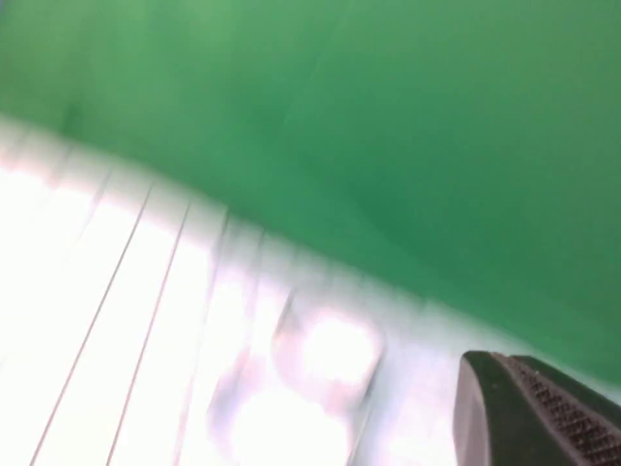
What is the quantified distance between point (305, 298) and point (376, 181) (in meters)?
0.165

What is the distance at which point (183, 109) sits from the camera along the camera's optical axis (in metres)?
0.653

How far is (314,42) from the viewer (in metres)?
0.623

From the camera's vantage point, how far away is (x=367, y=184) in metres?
0.705

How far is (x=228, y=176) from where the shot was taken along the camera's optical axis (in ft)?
2.277

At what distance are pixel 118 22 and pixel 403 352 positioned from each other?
1.652ft

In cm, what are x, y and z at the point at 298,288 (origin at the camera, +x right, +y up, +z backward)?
(-1.5, -6.9, -71.7)

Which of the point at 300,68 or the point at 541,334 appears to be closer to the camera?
the point at 300,68

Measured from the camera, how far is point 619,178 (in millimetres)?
703

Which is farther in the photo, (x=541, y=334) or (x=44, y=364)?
(x=541, y=334)

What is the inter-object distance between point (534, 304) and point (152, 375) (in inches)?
21.13

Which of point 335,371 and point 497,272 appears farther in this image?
point 497,272

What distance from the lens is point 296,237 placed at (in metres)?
0.740

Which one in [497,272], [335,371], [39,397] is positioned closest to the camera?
[39,397]

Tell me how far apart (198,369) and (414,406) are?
0.873ft

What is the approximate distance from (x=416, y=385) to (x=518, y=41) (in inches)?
15.63

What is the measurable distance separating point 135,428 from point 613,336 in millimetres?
677

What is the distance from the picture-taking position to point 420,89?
2.127 ft

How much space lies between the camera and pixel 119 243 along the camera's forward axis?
59.7cm

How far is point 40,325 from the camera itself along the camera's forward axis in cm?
46.3

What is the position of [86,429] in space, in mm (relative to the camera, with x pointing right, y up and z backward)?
(-161, -142, -414)

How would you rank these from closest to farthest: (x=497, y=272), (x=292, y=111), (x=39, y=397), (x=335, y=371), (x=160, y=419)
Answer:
1. (x=39, y=397)
2. (x=160, y=419)
3. (x=335, y=371)
4. (x=292, y=111)
5. (x=497, y=272)

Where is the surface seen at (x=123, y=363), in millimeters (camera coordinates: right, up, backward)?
(-156, -109, -480)
